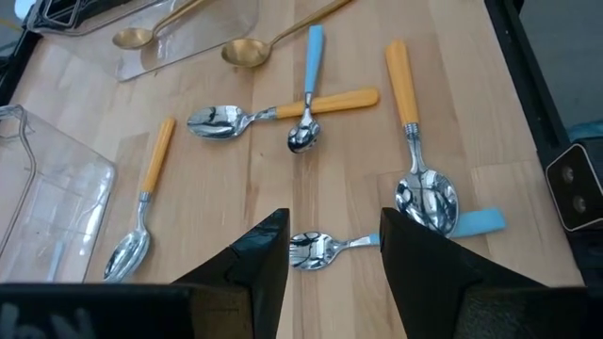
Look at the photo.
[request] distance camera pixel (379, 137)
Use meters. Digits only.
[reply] 0.258
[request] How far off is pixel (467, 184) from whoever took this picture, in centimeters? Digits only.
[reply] 21.9
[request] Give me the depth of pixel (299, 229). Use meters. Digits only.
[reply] 0.251
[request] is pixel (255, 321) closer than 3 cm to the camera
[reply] No
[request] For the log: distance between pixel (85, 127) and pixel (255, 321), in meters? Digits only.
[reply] 0.473
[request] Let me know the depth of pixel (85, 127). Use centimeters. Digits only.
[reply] 42.0
